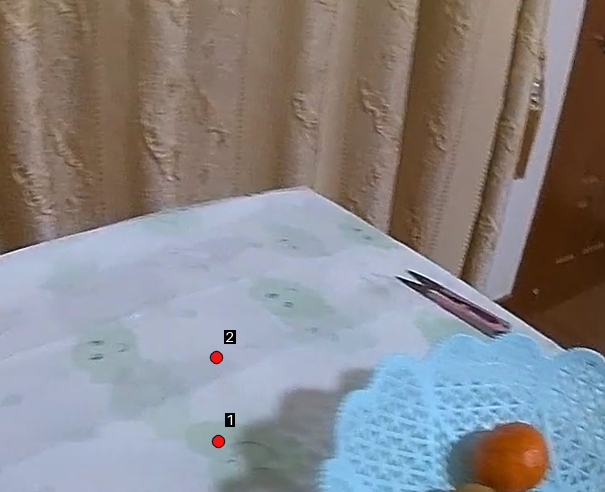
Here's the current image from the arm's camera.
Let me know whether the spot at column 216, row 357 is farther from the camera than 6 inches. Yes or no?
Yes.
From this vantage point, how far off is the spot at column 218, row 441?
Approx. 11.2 inches.
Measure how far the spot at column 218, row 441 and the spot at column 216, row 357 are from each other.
Approx. 2.8 inches.
